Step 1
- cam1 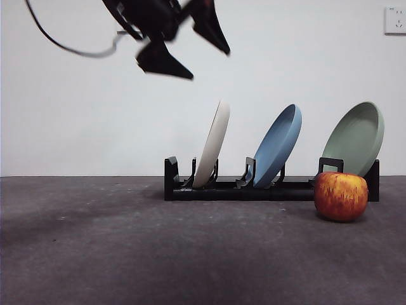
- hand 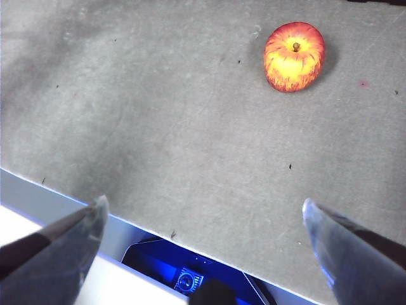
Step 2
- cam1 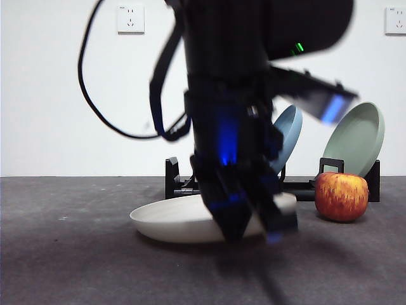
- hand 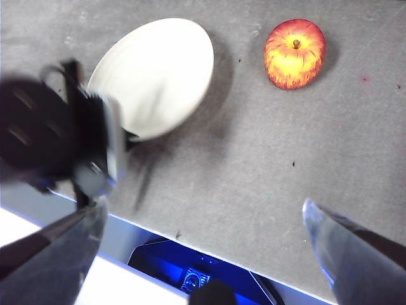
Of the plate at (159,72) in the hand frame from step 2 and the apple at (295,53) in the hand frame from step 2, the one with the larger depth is the plate.
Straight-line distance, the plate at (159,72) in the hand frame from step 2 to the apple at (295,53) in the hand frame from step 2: 0.207m.
